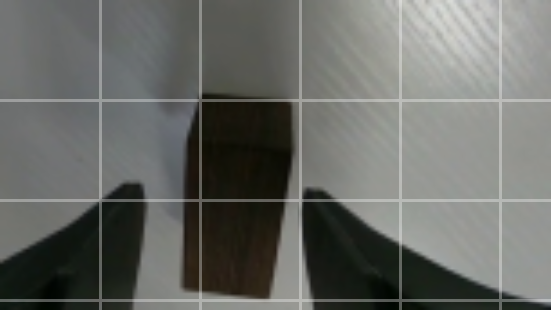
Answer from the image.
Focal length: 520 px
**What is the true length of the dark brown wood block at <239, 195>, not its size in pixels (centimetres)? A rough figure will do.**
6 centimeters

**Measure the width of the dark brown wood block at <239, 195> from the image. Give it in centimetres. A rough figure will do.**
3 centimeters

